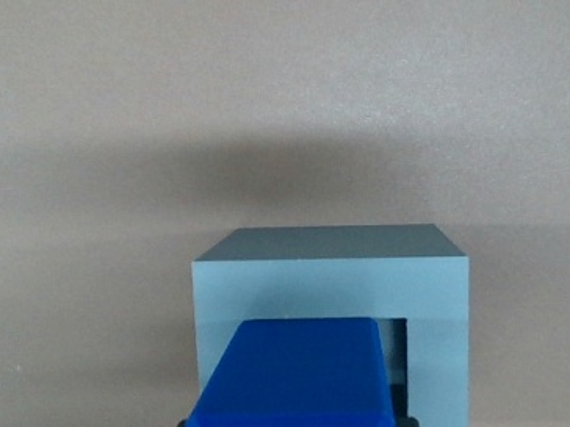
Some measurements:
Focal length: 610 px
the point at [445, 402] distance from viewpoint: 0.20 m
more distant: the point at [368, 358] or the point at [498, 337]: The point at [498, 337]
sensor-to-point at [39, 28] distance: 0.28 m
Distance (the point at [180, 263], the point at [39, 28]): 0.12 m
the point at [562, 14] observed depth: 0.25 m
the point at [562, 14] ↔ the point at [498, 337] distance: 0.15 m
